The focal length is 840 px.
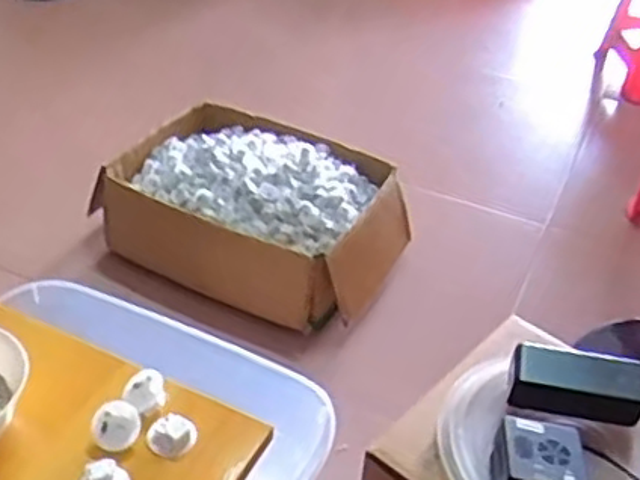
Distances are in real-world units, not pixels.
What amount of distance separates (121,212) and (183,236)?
0.406 feet

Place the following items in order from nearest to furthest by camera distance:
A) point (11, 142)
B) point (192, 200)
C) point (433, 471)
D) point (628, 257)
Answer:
point (433, 471) < point (192, 200) < point (628, 257) < point (11, 142)

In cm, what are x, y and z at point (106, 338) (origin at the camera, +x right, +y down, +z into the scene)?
(-26.5, 12.3, 104.0)

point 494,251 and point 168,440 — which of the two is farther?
point 494,251

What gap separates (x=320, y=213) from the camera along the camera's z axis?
1311mm

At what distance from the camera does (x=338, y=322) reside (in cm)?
128.4

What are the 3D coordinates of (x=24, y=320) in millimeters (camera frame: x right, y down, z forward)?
(-234, 64, 665)

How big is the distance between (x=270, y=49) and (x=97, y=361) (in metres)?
1.679

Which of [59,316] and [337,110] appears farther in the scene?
[337,110]

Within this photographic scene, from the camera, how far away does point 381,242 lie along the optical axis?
130.9 centimetres

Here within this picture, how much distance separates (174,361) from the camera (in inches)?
40.61

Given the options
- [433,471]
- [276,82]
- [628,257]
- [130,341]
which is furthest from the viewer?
[276,82]

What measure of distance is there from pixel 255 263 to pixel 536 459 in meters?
0.635

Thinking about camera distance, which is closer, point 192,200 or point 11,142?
point 192,200

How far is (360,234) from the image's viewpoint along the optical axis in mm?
1272

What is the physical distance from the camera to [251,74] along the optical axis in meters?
2.245

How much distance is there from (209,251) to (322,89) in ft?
3.587

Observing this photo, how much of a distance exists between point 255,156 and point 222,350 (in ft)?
1.460

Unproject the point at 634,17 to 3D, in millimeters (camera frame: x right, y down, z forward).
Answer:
(678, -480, 1807)

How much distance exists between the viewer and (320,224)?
1.301m

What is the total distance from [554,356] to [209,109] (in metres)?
0.863

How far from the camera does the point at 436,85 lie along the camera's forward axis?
2340 millimetres

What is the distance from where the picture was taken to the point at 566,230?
1493 millimetres
